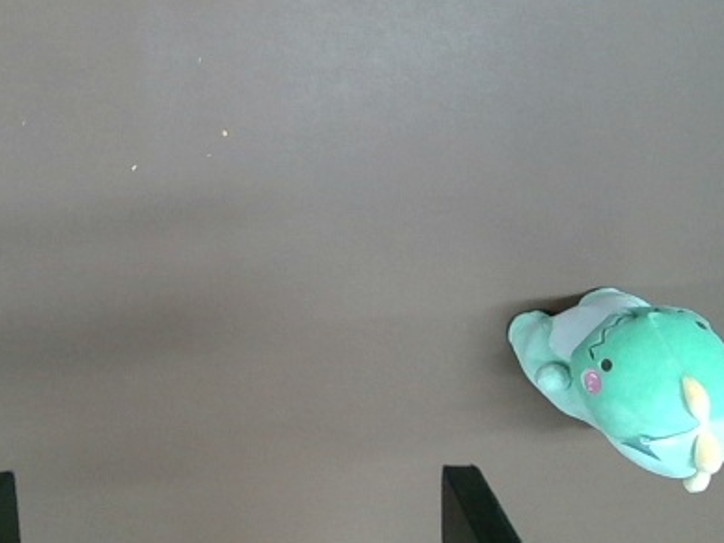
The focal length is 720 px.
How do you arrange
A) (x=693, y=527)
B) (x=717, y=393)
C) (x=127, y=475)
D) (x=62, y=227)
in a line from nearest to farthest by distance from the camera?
(x=717, y=393) < (x=62, y=227) < (x=127, y=475) < (x=693, y=527)

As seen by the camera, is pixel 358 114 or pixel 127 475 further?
pixel 127 475

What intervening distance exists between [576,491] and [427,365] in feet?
0.60

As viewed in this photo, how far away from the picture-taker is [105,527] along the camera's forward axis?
0.64m

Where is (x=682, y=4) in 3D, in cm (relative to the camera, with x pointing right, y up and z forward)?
(25.8, 21.7, 59.9)

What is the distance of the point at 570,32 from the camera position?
23.34 inches

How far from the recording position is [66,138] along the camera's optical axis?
564 millimetres

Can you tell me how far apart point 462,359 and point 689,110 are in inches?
11.03

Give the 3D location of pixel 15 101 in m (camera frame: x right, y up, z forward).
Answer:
(-0.282, 0.139, 0.552)

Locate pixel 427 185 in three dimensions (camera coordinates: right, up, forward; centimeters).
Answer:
(5.3, 7.3, 60.8)

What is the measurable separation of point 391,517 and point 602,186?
34.4 cm

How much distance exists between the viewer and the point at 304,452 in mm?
648

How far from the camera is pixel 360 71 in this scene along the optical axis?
0.58m

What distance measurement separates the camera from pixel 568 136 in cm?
61.2

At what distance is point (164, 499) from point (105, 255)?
0.23 metres

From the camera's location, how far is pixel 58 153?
565 millimetres

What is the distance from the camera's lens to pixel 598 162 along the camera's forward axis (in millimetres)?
620

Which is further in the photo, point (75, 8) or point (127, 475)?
point (127, 475)

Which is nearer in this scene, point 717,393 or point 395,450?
point 717,393

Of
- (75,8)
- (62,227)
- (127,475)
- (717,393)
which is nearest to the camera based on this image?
(717,393)

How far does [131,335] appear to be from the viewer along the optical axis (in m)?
0.61

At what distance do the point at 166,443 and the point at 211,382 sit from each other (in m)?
0.07

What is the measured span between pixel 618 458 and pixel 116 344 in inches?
17.95
